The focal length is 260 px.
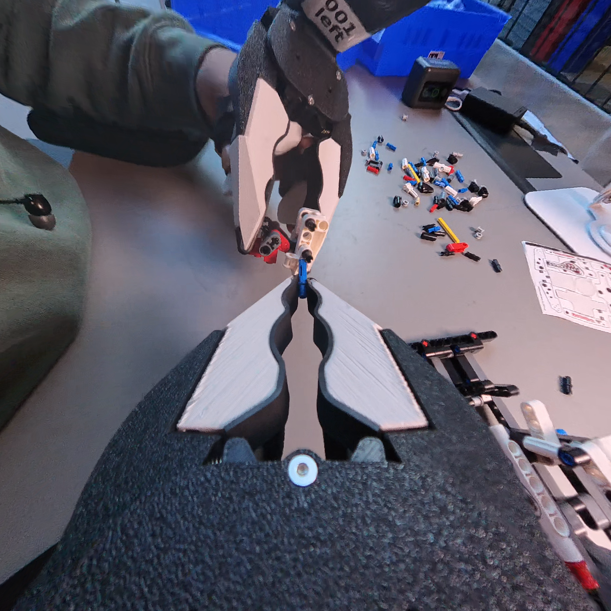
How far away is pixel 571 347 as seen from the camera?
0.247 meters

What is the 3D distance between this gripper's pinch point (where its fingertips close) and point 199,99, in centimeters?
20.8

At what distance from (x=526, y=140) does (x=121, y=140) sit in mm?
648

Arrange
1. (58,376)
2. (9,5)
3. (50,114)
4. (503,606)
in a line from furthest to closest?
1. (50,114)
2. (9,5)
3. (58,376)
4. (503,606)

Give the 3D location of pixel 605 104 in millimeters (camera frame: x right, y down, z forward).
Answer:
(3345, -2239, 2856)

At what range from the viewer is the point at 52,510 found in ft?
0.452

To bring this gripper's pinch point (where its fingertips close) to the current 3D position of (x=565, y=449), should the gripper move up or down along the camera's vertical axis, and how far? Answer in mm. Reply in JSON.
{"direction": "down", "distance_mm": 81}

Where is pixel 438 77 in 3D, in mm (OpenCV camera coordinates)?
(223, -384, 431)

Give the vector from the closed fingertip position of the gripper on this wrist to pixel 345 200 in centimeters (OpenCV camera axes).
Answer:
(4.8, -11.2, 15.6)

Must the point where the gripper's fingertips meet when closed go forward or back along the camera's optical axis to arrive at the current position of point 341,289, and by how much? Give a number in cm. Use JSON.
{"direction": "forward", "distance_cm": 8.9}

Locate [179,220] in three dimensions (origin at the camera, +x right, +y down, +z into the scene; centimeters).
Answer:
(-12.5, -8.4, 25.4)

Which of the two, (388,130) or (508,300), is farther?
(388,130)

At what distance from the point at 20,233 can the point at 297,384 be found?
0.673ft

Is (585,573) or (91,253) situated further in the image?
(91,253)

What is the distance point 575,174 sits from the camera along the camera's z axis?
0.435 meters

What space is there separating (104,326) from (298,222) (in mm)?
164

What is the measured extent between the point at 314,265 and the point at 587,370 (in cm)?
27.1

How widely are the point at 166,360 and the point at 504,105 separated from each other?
2.236 ft

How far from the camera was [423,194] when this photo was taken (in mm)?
339

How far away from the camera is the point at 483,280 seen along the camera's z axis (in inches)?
10.83

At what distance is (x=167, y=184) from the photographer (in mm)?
276

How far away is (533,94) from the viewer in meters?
2.766

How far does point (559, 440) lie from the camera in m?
0.145

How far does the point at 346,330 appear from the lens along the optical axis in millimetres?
96

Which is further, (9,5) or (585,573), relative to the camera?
(9,5)

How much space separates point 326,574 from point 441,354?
0.197 meters

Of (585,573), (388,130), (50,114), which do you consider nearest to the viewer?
(585,573)
